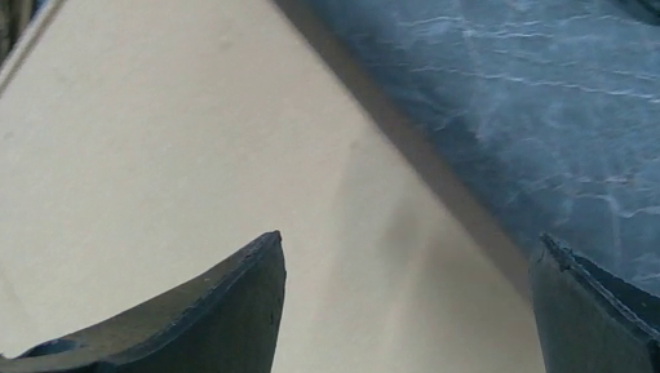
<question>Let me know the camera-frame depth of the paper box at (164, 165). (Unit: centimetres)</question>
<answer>About 23.0 centimetres.</answer>
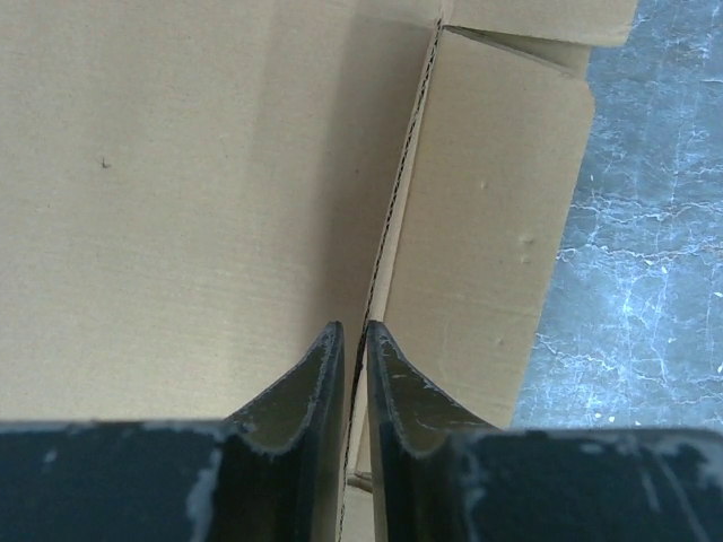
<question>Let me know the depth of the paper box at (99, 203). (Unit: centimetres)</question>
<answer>About 19.3 centimetres.</answer>
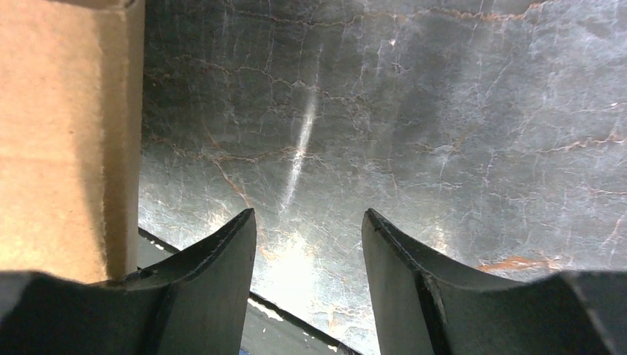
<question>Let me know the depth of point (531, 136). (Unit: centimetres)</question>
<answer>About 13.9 centimetres.</answer>
